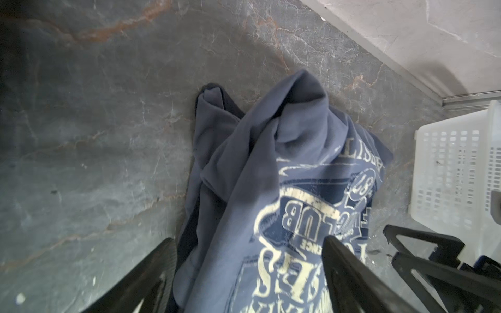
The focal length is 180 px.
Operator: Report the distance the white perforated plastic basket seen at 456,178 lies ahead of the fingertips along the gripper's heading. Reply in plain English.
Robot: Looks like 195mm.
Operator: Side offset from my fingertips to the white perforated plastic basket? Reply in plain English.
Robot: Something like 375mm to the right.
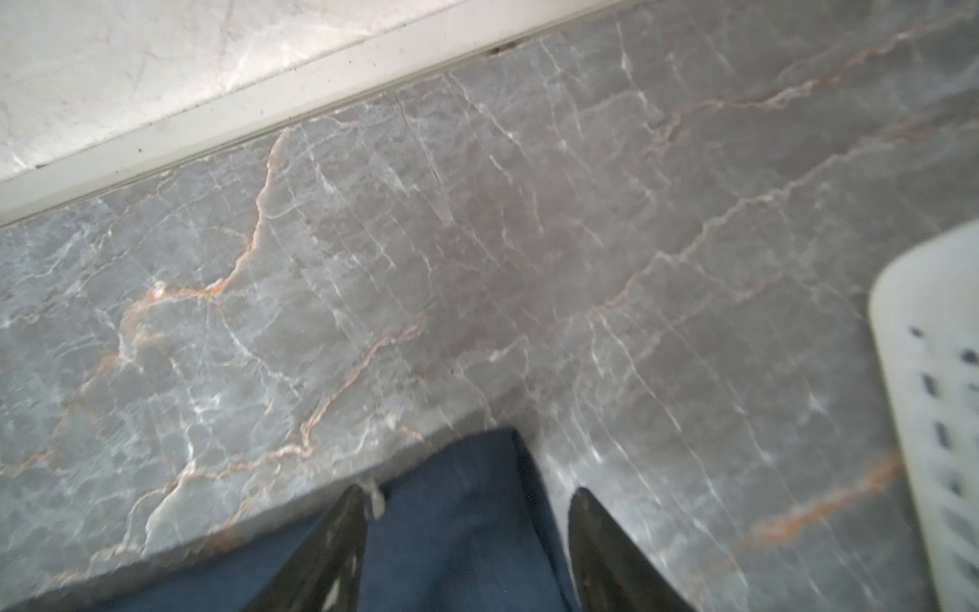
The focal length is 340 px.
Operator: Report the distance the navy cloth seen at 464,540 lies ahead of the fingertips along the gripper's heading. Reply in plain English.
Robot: Looks like 6mm.
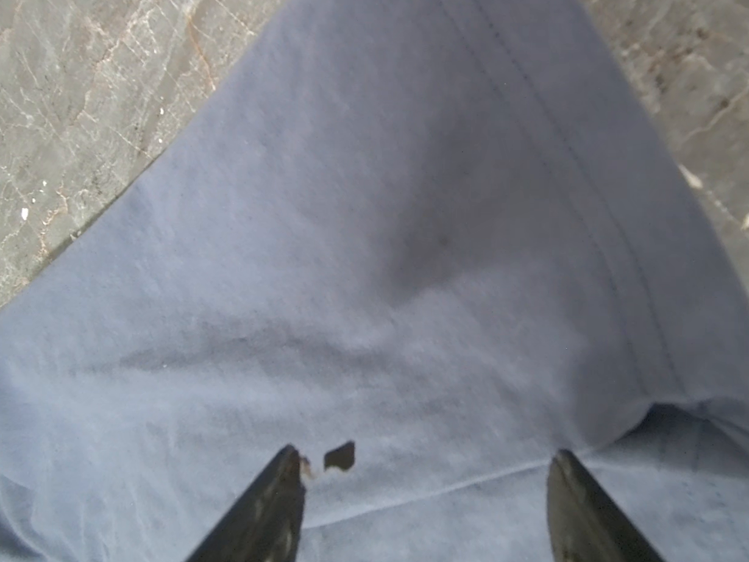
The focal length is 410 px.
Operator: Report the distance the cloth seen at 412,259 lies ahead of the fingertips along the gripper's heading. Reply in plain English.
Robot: Looks like 43mm.
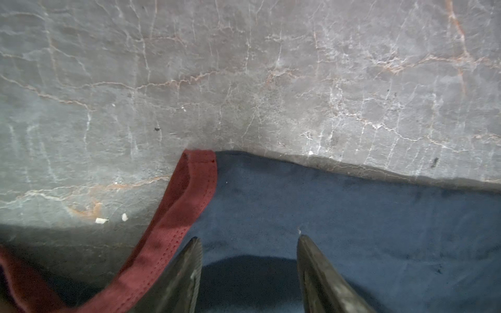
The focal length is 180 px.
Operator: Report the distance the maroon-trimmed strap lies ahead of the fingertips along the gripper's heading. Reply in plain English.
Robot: Looks like 9mm.
